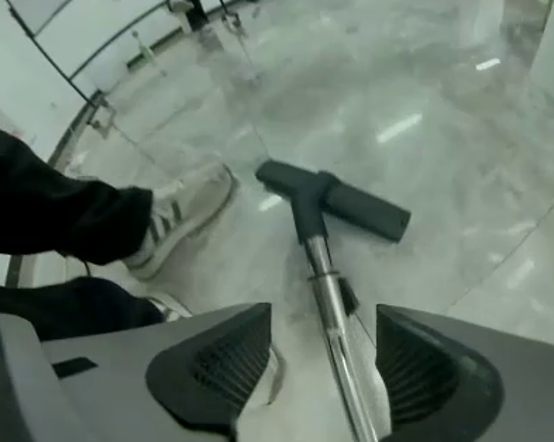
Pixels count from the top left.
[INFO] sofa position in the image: sofa not found
[INFO] pixel of the marble floor: x=456, y=106
[INFO] metal wand pixel: x=331, y=301
[INFO] the spot at pixel x=275, y=282 depth (from camera): 33 cm
[INFO] pixel of the black floor nozzle: x=334, y=200
